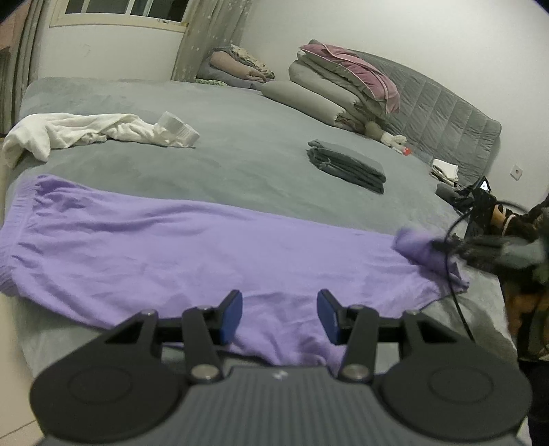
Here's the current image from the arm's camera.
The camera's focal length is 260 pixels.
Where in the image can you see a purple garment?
(213,254)
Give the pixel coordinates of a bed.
(240,144)
